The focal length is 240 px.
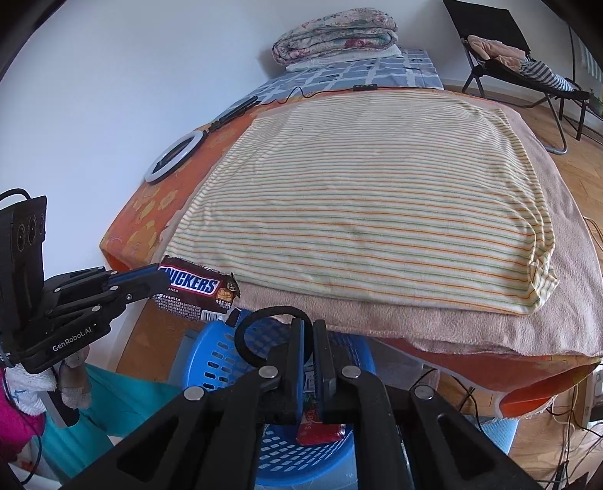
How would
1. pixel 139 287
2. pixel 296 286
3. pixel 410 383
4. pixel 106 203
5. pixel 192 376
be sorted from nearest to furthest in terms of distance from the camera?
pixel 139 287 < pixel 296 286 < pixel 192 376 < pixel 410 383 < pixel 106 203

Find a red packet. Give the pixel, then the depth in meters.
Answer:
[317,429], 0.298 meters

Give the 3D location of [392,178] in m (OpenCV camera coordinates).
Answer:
(0.113, -0.084, 0.274)

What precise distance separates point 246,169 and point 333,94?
39.3cm

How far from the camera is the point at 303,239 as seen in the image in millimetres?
263

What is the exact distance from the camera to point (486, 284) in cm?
16.5

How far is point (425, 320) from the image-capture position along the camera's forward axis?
170 millimetres

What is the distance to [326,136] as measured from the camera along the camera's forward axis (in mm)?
382

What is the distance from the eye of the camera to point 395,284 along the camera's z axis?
194 millimetres

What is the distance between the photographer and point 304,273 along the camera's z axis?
0.772 feet

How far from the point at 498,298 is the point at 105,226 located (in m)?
1.018

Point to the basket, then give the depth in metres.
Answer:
[213, 361], 0.313 metres

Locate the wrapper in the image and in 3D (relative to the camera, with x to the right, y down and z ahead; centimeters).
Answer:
(194,291), at (-8.5, 3.6, 17.2)

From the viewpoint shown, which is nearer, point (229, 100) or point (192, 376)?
point (192, 376)

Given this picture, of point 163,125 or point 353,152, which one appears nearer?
point 353,152

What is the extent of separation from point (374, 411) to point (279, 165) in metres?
0.370

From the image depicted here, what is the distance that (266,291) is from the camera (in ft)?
0.788

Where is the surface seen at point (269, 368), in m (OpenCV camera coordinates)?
(-0.012, 0.045, 0.078)

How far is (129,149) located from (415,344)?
1.012 m

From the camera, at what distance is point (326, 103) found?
1.587 feet
